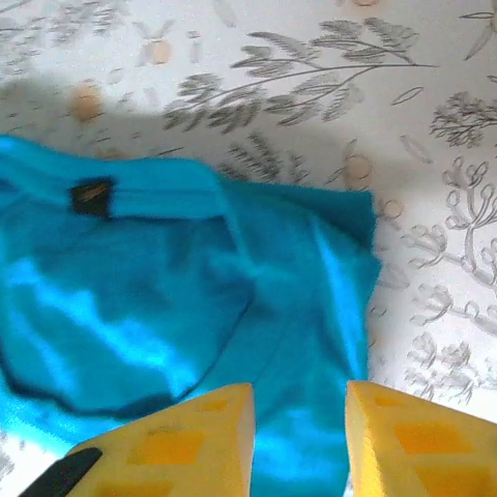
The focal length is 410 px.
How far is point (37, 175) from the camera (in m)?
0.170
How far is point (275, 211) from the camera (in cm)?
13.4
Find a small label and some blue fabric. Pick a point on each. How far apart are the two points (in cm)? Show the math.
Small label: pixel (90, 197), depth ≈ 16.1 cm
Blue fabric: pixel (214, 282), depth ≈ 14.8 cm
Offset across the image ≈ 6.2 cm
Depth offset = 16.1 - 14.8 = 1.3 cm
Straight-line distance = √(offset across the image² + depth offset²) = √(6.2² + 1.3²) = 6.3 cm
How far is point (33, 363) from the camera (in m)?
0.181
